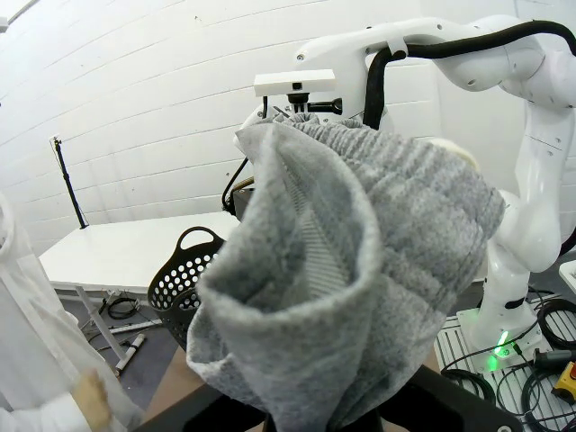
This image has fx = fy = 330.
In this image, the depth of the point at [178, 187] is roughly 188.0 cm.
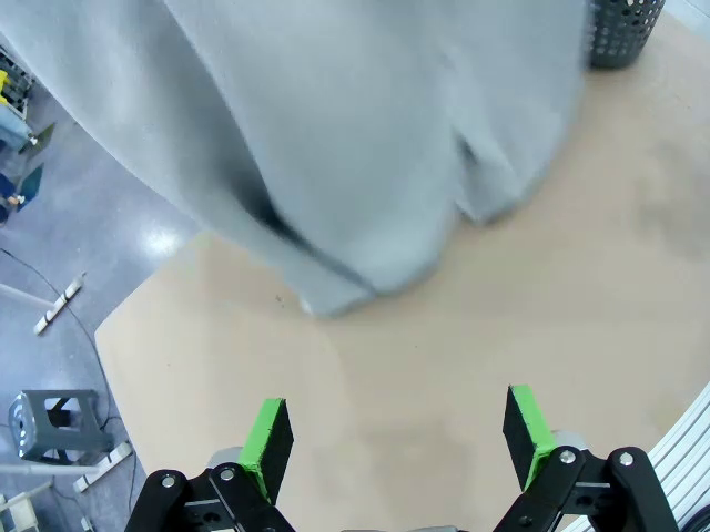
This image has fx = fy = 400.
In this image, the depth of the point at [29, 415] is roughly 116.8 cm.
